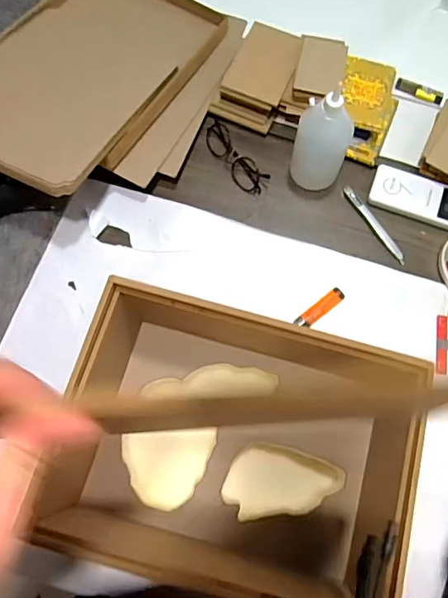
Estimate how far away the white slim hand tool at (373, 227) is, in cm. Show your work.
Opposite edges: (344, 187), (404, 262)
Real size across the line of sight ≈ 15.0 cm
Size in the image = sqrt((404 - 344)^2 + (262 - 187)^2) = 96 px
Focal length ≈ 470 px
Distance from the camera = focal length * real size / size in the image = 470 * 15.0 / 96 = 73.4 cm
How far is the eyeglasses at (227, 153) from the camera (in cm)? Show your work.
Opposite edges: (206, 127), (262, 190)
Real size across the line of sight ≈ 13.4 cm
Size in the image = sqrt((262 - 206)^2 + (190 - 127)^2) = 84 px
Distance from the camera = focal length * real size / size in the image = 470 * 13.4 / 84 = 75.0 cm
